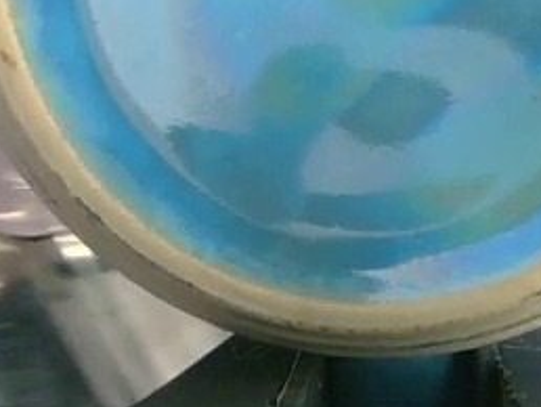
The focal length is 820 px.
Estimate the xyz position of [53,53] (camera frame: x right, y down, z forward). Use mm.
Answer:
(-21, -15, 82)

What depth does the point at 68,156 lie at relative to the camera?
3.27 inches

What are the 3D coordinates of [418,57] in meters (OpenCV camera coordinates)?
(0.015, -0.014, 0.079)

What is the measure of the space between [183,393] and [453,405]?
2.6 cm

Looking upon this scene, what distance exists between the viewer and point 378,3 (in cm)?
7.9

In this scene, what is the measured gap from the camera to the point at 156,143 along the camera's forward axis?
8.6 centimetres

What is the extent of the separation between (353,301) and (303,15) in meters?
0.029

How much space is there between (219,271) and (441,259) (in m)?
0.023

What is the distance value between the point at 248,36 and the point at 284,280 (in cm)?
2.5

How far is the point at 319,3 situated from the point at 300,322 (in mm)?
32

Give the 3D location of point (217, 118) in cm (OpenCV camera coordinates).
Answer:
(-0.5, -0.9, 8.4)

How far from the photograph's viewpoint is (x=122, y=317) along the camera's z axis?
0.438 meters

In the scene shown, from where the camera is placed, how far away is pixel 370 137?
0.081 metres

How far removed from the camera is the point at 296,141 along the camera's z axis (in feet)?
0.272

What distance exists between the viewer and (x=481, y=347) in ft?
0.296

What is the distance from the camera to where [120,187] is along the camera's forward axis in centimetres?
8.4

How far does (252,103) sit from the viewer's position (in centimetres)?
8.3

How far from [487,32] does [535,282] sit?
0.025 metres
